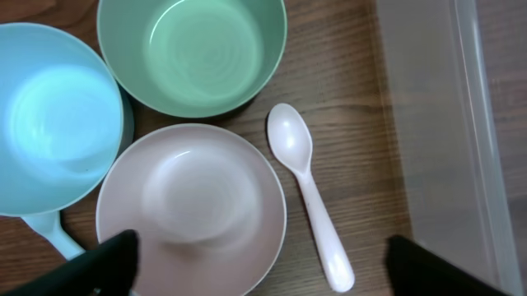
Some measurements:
<question>I need the approach-axis distance from the fingertips to the spoon at 288,131. Answer in millimeters. Return JSON.</question>
<answer>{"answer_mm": 124}</answer>
<question>Check: the spoon at 288,131 lies to the left of the end effector? Return JSON.</question>
<answer>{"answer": false}</answer>
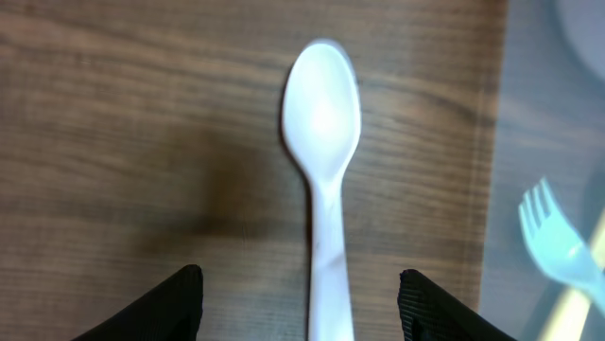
<question>I need the approach-axis distance from the fingertips to the light blue fork. Answer in millimeters. Return JSON.</question>
<answer>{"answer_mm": 49}</answer>
<question>Check: the light blue fork lies to the left of the end effector? Return JSON.</question>
<answer>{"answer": false}</answer>
